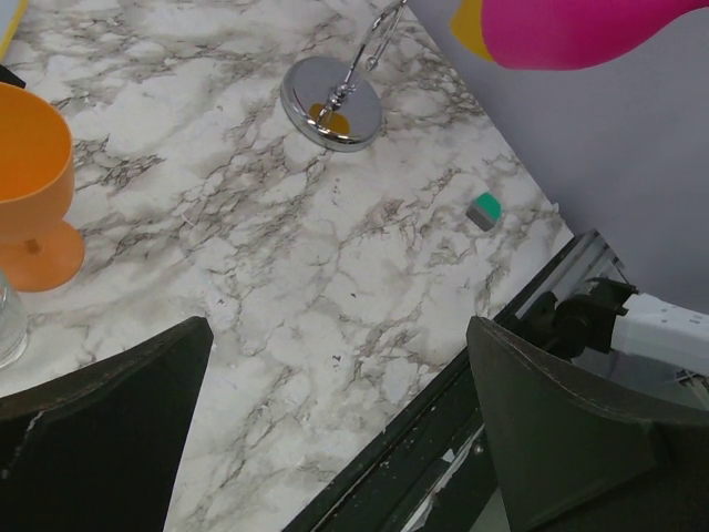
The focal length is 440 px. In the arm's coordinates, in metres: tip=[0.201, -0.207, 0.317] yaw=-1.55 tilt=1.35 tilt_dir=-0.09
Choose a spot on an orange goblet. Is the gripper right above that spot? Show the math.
Orange goblet: at (38, 222)
Where the gripper would land: (199, 420)
Gap right in the picture ≈ -0.137 m
Gap up in the picture ≈ 0.100 m
Picture right, in the arm's axes = (cos(yaw), sin(yaw)) = (cos(-1.55), sin(-1.55)) = (0.021, -1.000)
Picture up, in the arm's axes = (-sin(yaw), cos(yaw)) = (1.000, 0.021)
Move = gap right * picture right + gap up * picture up = -0.137 * (0.021, -1.000) + 0.100 * (1.000, 0.021) = (0.097, 0.139) m
New position = tip + move = (0.201, -0.207) + (0.097, 0.139) = (0.298, -0.068) m
Distance to move = sqrt(0.097^2 + 0.139^2) = 0.169 m
Lined up (within 0.02 m)? 0.169 >= 0.02, so no
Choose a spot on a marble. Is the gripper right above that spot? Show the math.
Marble: at (338, 270)
Where the gripper would land: (199, 420)
Gap right in the picture ≈ 0.132 m
Gap up in the picture ≈ 0.177 m
Picture right, in the arm's axes = (cos(yaw), sin(yaw)) = (cos(-1.55), sin(-1.55)) = (0.021, -1.000)
Picture up, in the arm's axes = (-sin(yaw), cos(yaw)) = (1.000, 0.021)
Move = gap right * picture right + gap up * picture up = 0.132 * (0.021, -1.000) + 0.177 * (1.000, 0.021) = (0.180, -0.128) m
New position = tip + move = (0.201, -0.207) + (0.180, -0.128) = (0.381, -0.335) m
Distance to move = sqrt(0.180^2 + (-0.128)^2) = 0.221 m
Lined up (within 0.02 m)? 0.221 >= 0.02, so no
